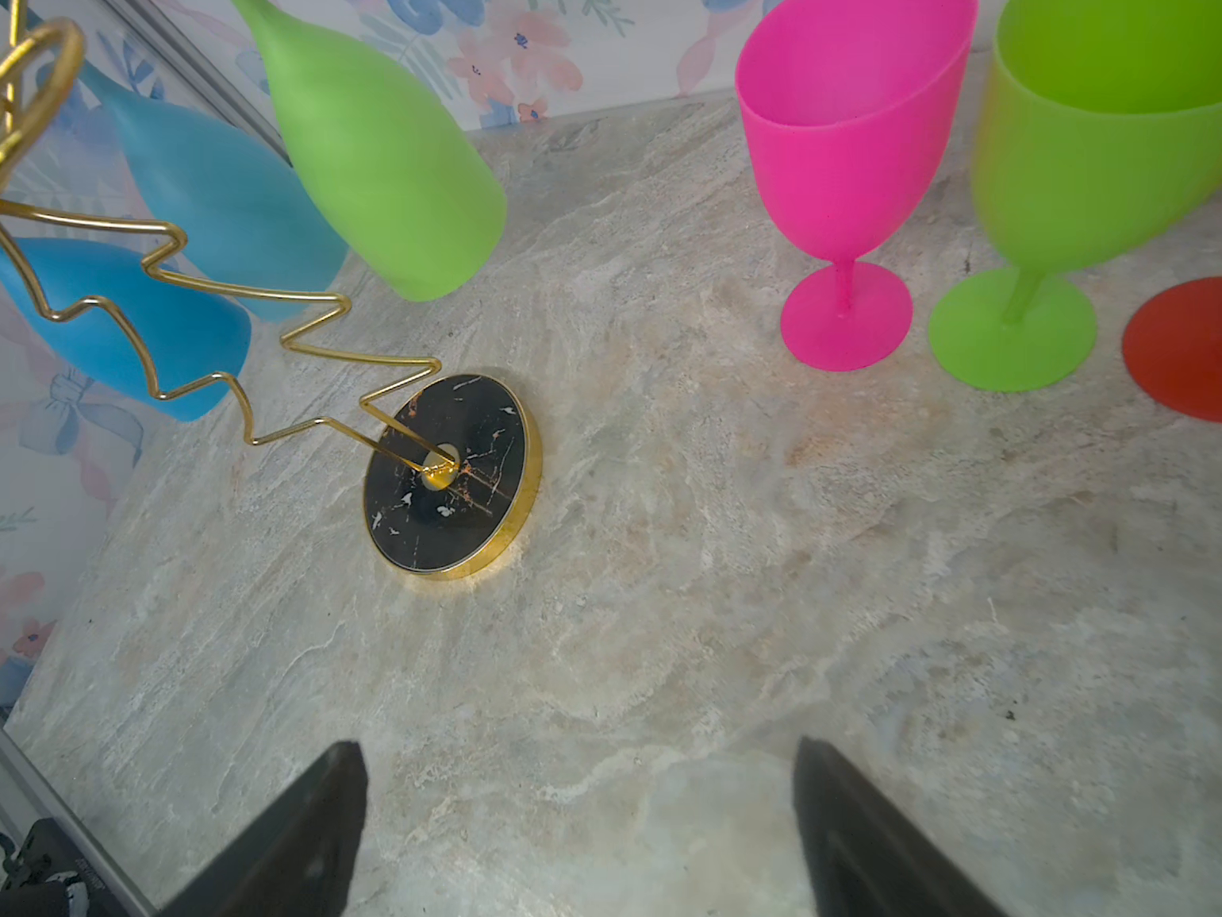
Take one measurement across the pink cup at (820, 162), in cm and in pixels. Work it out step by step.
Real size: about 7.5 cm
Edge pixels: (748, 147), (928, 186)
Size in pixels = sqrt((928 - 748)^2 + (186 - 147)^2) = 184 px
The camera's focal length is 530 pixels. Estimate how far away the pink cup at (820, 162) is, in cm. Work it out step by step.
Depth = focal length * real size / size in pixels = 530 * 7.5 / 184 = 21.6 cm
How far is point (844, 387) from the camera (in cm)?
32.6
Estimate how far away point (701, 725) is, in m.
0.296
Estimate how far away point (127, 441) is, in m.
0.674
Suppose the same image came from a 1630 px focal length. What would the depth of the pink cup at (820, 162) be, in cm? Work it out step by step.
Depth = focal length * real size / size in pixels = 1630 * 7.5 / 184 = 66.4 cm
